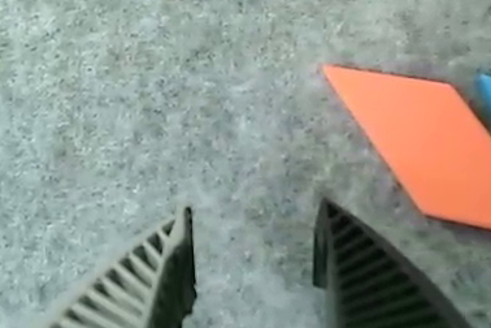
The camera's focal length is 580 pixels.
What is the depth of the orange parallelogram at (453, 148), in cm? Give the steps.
True size ≈ 2.4 cm
Endpoints: (404, 187), (482, 126)
Size in pixels = √((482 - 404)² + (187 - 126)²) = 99 px
Distance from the camera = focal length × true size / size in pixels = 580 × 2.4 / 99 = 14.1 cm
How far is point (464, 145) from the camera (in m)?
0.15
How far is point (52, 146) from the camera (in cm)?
17.5
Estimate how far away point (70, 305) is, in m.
0.10
